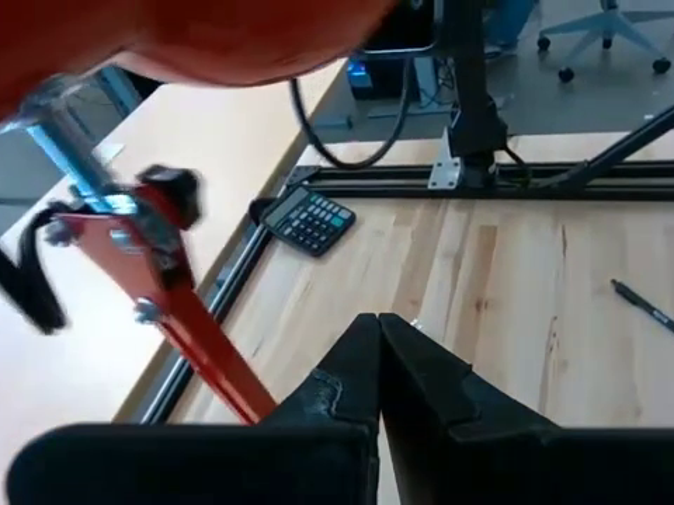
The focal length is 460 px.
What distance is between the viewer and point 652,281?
1.946 feet

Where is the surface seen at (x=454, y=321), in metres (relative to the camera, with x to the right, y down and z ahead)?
(0.165, 0.098, 0.637)

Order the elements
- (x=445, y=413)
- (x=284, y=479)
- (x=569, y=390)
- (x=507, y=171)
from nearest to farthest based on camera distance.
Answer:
1. (x=284, y=479)
2. (x=445, y=413)
3. (x=569, y=390)
4. (x=507, y=171)

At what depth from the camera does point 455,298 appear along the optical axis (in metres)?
0.666

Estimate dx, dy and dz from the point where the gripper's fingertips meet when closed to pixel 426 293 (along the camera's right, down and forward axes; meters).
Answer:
(0.124, 0.043, 0.576)

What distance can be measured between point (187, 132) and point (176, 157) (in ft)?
0.448

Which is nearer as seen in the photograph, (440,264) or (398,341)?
(398,341)

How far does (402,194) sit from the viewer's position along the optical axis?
85.3 cm

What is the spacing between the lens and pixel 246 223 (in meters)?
0.940

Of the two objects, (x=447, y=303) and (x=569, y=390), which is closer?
(x=569, y=390)

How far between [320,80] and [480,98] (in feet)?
2.521

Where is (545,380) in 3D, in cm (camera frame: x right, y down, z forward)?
(25.3, 15.6, 54.5)

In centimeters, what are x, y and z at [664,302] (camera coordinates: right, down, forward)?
(41.6, 6.3, 56.8)

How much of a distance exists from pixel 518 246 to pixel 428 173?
236 millimetres

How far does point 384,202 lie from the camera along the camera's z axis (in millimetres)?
861

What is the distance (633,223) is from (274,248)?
23.30 inches

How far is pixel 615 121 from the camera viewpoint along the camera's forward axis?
1.969 m

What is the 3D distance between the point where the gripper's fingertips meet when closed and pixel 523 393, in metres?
0.506

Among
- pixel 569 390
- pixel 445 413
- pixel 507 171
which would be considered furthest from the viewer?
pixel 507 171

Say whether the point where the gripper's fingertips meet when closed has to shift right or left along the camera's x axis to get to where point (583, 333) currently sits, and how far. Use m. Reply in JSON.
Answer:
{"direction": "right", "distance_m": 0.303}

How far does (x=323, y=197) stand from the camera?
92.4 centimetres

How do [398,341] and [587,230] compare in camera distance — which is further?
[587,230]

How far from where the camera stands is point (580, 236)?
67.8 centimetres

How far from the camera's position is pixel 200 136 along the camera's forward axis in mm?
1284

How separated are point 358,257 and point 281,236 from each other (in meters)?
0.156

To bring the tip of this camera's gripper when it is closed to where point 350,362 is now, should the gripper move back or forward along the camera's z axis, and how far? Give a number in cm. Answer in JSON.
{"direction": "back", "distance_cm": 3.3}
